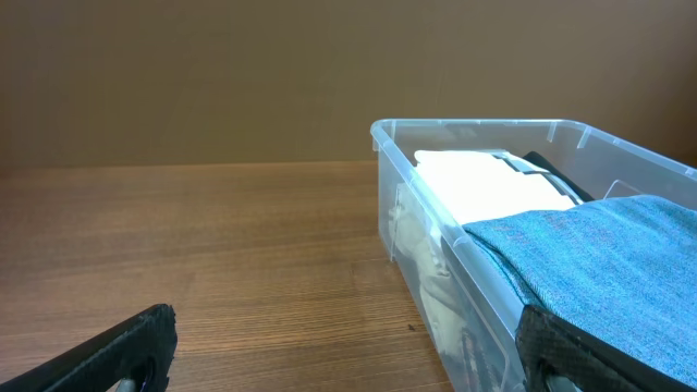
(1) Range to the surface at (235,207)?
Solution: 48.5 cm
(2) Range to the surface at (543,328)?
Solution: 8.3 cm
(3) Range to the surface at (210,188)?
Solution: 52.8 cm
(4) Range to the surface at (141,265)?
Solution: 37.4 cm
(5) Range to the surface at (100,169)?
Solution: 56.5 cm
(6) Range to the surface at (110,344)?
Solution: 7.0 cm
